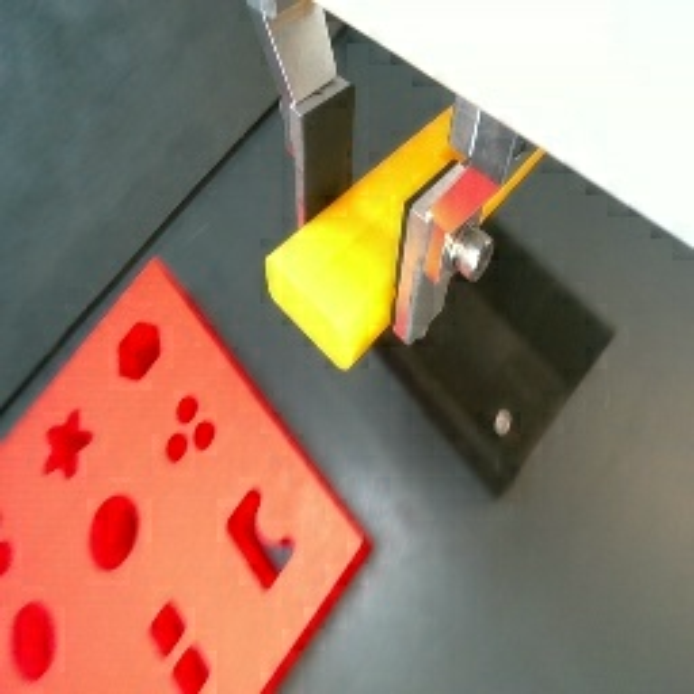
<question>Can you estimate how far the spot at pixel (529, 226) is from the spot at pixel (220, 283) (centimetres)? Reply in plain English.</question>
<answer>As the crow flies, the spot at pixel (220, 283) to the spot at pixel (529, 226) is 25.8 cm.</answer>
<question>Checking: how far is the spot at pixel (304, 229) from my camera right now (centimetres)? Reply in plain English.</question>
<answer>The camera sees the spot at pixel (304, 229) at a depth of 15.3 cm.</answer>
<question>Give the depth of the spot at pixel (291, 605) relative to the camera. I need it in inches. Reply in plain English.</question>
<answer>The estimated depth of the spot at pixel (291, 605) from the camera is 9.6 in.</answer>
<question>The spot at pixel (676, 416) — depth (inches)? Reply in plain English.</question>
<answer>The range from the camera to the spot at pixel (676, 416) is 10.8 in.</answer>
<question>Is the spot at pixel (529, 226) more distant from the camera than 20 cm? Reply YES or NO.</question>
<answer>YES</answer>
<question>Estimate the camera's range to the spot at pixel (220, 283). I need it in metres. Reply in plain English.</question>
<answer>From the viewpoint of this photo, the spot at pixel (220, 283) is 0.373 m away.</answer>
